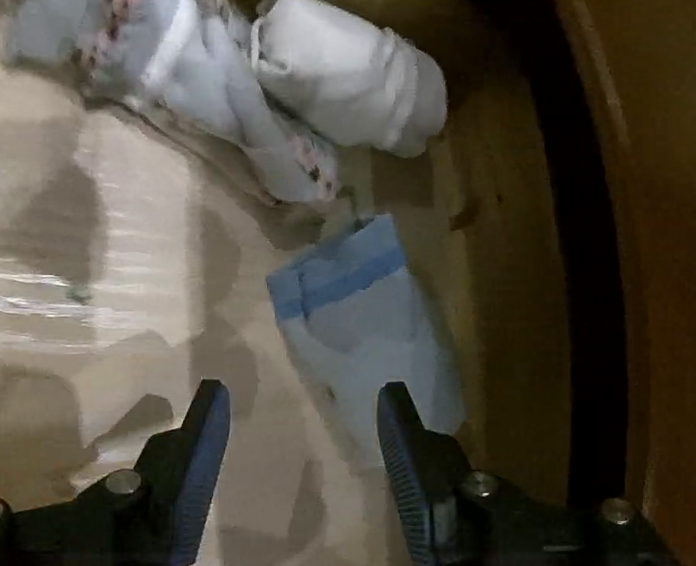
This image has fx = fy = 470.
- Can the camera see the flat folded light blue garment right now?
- yes
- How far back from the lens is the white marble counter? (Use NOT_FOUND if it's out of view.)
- NOT_FOUND
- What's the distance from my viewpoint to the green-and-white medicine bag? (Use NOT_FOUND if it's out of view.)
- NOT_FOUND
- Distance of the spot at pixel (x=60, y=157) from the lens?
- Depth: 0.133m.
